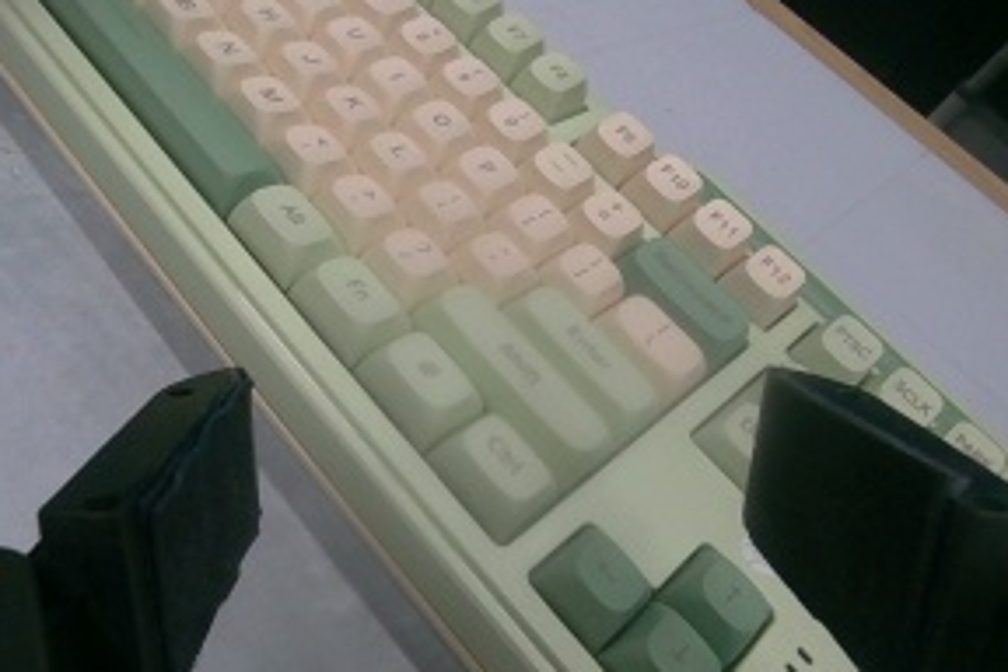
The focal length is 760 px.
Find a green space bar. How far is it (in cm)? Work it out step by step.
Location: (173, 103)
Opposite edges: (127, 100), (181, 56)
Size in pixels = sqrt((181 - 127)^2 + (100 - 56)^2) = 70 px
Actual size: about 1.7 cm
Depth = focal length * actual size / size in pixels = 760 * 1.7 / 70 = 18.5 cm
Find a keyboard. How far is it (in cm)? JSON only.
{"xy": [502, 302], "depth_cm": 17.6}
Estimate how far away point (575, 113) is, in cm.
22.8
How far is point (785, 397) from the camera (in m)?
0.093
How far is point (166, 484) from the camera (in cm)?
7.2
